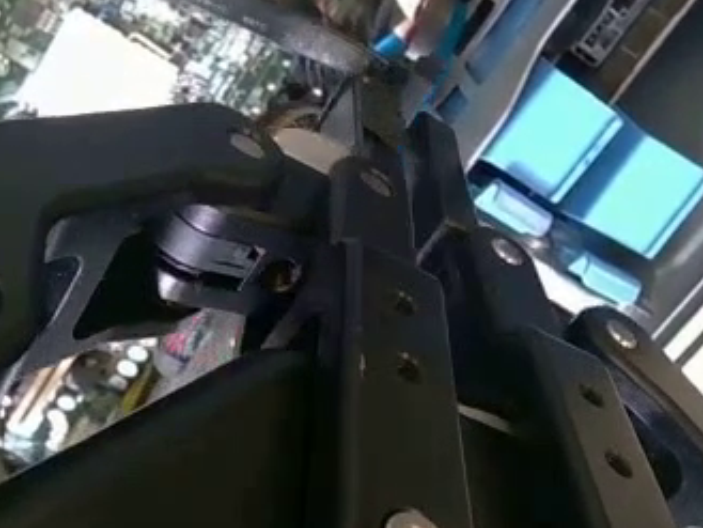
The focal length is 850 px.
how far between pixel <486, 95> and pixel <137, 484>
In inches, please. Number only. 6.3
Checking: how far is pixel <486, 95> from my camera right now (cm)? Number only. 20.9
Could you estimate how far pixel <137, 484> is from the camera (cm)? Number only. 6.9
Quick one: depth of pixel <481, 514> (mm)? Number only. 81
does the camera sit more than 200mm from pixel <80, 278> no
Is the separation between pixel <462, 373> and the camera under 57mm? no
